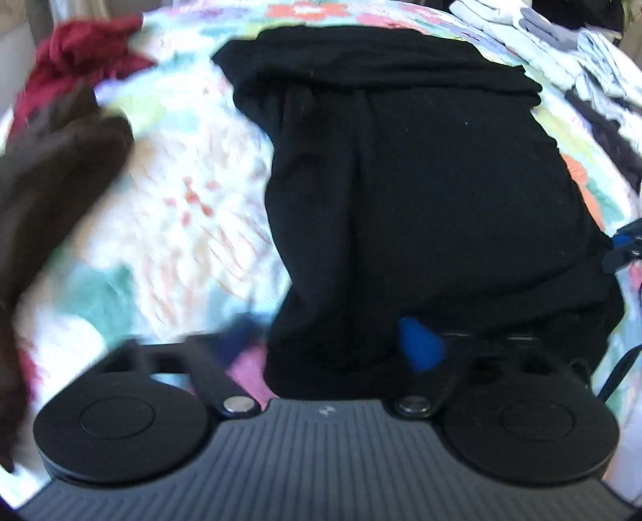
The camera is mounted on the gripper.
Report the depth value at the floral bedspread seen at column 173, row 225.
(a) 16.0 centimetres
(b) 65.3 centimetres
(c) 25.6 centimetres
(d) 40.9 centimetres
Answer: (a)
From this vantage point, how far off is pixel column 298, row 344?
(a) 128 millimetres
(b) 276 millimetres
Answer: (a)
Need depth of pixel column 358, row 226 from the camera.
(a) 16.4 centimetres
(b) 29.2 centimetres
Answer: (a)
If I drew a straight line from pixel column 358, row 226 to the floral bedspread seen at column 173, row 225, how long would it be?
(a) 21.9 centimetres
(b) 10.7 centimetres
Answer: (b)
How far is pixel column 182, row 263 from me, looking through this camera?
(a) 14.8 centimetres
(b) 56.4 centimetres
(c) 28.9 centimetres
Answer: (a)
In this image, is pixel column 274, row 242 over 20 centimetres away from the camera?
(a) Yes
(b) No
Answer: (b)
